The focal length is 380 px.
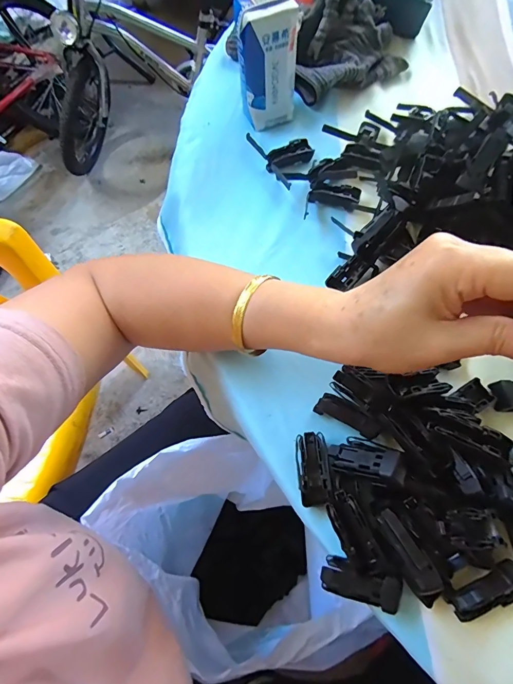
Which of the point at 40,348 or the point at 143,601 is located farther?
the point at 143,601

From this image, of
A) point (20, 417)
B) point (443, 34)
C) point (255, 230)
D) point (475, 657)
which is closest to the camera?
point (20, 417)

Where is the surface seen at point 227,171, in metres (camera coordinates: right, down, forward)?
(-0.029, -0.172, 0.379)

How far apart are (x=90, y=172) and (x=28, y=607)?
5.846 ft

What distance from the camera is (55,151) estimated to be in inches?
65.80

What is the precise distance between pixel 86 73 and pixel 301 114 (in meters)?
1.29

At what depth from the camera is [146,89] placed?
1.81 m

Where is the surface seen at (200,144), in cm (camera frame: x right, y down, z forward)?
(-5.9, -20.7, 39.4)

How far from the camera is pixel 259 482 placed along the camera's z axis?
512 mm

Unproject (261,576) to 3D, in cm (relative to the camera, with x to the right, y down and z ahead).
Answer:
(0.9, 39.6, 63.4)

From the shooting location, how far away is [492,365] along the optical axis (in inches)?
10.76

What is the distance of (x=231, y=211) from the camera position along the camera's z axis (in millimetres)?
354

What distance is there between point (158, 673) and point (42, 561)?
0.402 ft

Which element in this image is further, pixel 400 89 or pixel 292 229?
pixel 400 89

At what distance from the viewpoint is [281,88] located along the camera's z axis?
36.7 cm

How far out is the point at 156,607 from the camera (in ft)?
0.94

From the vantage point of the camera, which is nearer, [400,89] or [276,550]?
[400,89]

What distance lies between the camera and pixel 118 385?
3.747 feet

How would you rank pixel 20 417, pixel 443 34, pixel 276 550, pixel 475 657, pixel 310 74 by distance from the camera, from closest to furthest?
1. pixel 20 417
2. pixel 475 657
3. pixel 310 74
4. pixel 443 34
5. pixel 276 550

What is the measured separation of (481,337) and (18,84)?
1.85 meters

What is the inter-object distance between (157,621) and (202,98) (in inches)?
19.84

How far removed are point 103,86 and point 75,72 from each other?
0.11 m

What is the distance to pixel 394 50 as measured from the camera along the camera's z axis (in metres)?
0.45
